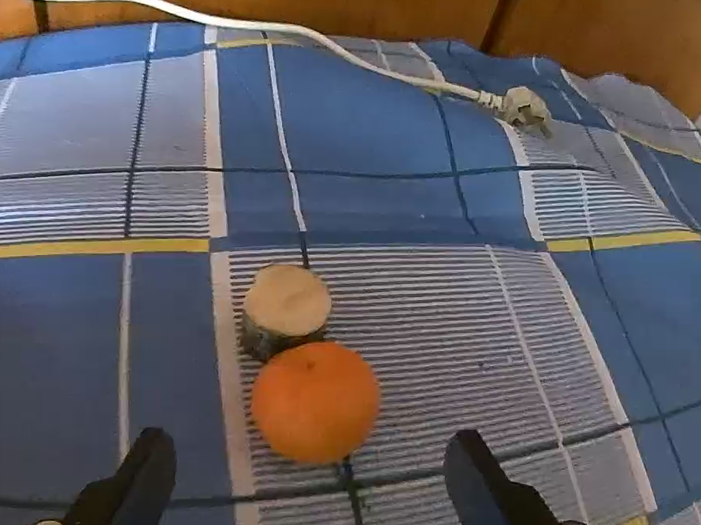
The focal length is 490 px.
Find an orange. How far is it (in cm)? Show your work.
Position in the image: (314, 398)
Edges: (257, 377), (372, 425)
Span in pixels = √((372 − 257)² + (425 − 377)²) = 125 px
True span ≈ 3.9 cm
Distance = focal length × true span ÷ span in pixels = 490 × 3.9 ÷ 125 = 15.3 cm
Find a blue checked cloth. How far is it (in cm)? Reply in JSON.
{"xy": [595, 295], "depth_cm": 23.3}
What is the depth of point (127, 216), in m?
0.207
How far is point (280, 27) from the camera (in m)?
0.290
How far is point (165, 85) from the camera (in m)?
0.262
